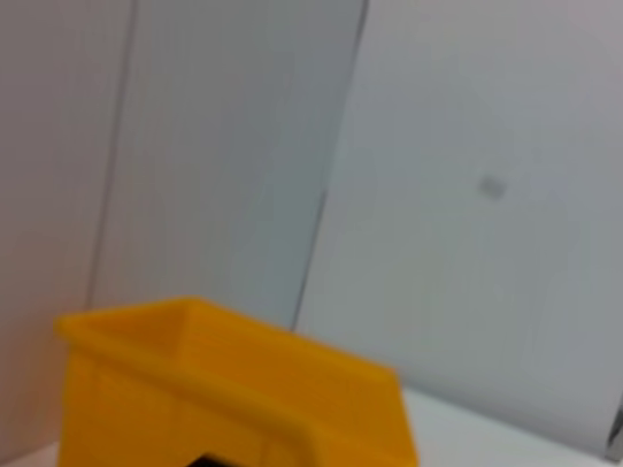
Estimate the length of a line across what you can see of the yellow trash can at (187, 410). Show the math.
Physical size ~ 23.5 cm
Endpoints: (65, 389), (413, 450)
Apparent size = sqrt((413 - 65)**2 + (450 - 389)**2) = 353 px
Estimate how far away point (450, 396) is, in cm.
84.9
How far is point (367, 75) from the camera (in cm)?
83.3
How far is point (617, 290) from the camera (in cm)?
78.3
